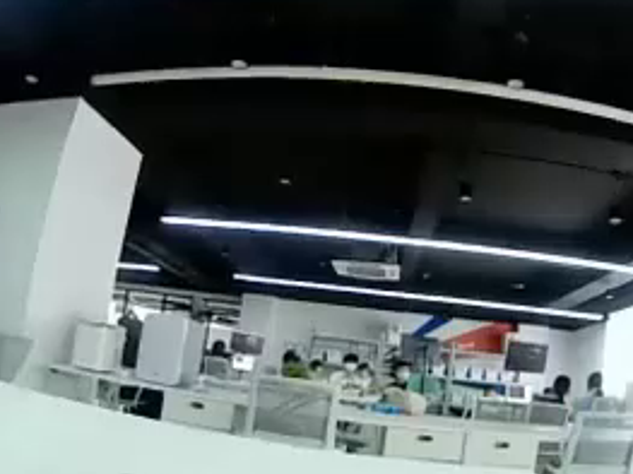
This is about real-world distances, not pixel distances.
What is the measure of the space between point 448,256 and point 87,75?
13.552 feet

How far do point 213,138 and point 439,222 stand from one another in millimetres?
2342

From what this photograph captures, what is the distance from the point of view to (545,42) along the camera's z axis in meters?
2.580

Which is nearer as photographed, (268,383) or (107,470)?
(107,470)

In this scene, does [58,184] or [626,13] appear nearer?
[626,13]

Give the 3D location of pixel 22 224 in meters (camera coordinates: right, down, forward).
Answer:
(-1.946, -0.121, 2.996)

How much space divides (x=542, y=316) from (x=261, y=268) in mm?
3267

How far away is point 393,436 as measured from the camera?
7.850ft

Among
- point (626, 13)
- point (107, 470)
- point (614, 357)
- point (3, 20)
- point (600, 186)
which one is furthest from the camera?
point (614, 357)

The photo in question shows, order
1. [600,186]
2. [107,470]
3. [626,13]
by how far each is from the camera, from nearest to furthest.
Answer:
[107,470]
[626,13]
[600,186]

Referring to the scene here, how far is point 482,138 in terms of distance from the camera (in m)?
3.551

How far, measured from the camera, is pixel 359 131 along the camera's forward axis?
12.238 ft

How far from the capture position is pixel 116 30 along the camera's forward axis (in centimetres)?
285.0

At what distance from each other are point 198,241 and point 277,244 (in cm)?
87.6

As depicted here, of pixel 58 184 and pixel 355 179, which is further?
pixel 355 179

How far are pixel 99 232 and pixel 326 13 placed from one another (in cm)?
229.9

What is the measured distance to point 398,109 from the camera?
133.75 inches

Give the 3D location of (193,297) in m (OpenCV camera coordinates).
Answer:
(-1.329, 0.645, 5.390)

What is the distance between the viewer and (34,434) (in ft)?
2.382

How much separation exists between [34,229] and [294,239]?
287.5 centimetres

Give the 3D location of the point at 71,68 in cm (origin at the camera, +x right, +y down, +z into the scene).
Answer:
(-169.7, -123.6, 316.6)

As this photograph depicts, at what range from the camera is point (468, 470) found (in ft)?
3.522

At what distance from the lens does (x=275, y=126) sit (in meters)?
3.800
